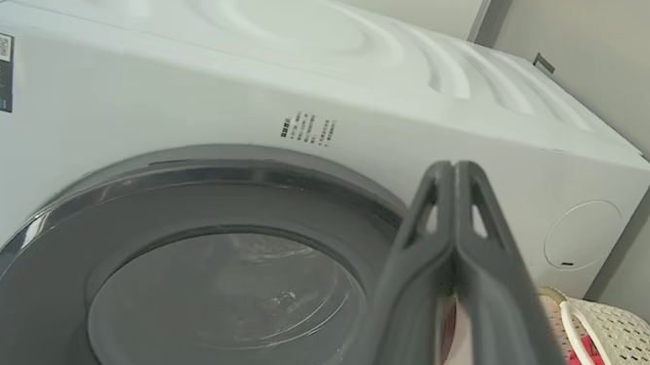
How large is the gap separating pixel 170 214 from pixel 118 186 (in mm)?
50

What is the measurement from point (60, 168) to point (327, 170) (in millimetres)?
240

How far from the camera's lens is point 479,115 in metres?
0.49

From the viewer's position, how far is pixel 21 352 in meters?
0.53

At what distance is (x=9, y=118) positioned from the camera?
470 millimetres

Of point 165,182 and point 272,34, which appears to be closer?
point 165,182

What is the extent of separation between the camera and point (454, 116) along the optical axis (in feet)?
1.55

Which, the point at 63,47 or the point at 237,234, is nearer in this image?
the point at 63,47

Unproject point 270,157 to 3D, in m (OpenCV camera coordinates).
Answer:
(-0.048, -0.024, 0.466)

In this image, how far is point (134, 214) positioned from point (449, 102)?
32.3cm

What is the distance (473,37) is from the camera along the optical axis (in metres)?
1.01

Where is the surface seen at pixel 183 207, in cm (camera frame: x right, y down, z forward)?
(-12.6, 2.3, 48.2)

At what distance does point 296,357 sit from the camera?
2.156 ft

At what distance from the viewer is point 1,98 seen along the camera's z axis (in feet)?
1.51

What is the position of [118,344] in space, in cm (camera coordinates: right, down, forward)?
(-22.6, 18.3, 60.1)

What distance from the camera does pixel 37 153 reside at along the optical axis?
0.48 m

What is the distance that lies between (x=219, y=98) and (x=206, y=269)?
20.1 cm

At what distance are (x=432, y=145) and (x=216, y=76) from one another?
0.672 ft

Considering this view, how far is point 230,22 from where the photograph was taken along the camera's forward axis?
555 millimetres

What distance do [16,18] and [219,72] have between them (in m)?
0.16
